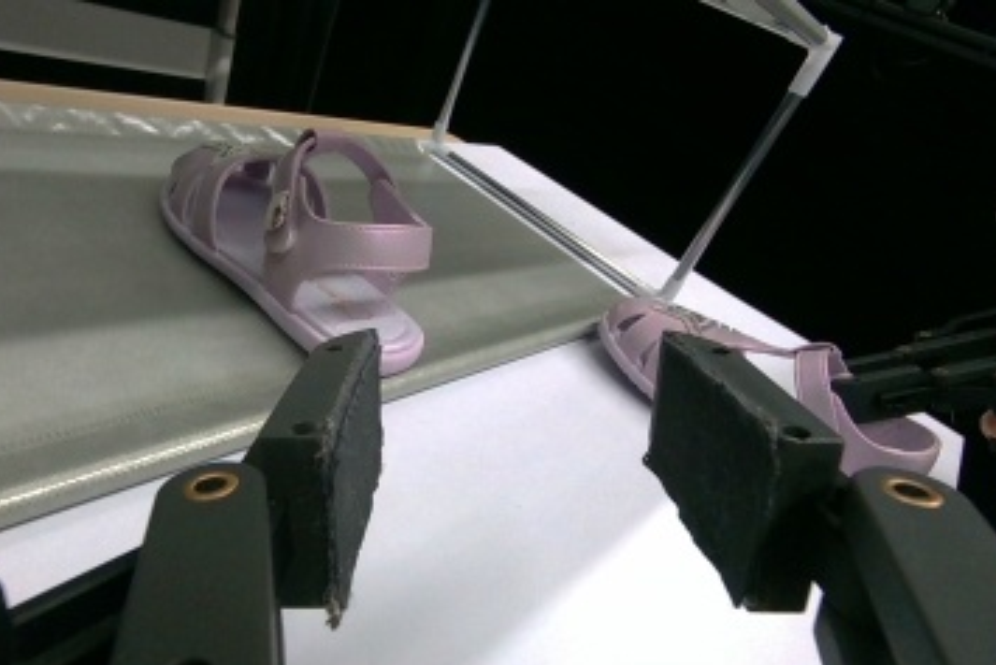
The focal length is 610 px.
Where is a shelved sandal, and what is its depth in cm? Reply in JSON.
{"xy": [318, 267], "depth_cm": 22.9}
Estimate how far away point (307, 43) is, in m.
1.629
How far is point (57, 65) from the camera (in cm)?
159.3
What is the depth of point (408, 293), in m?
0.327
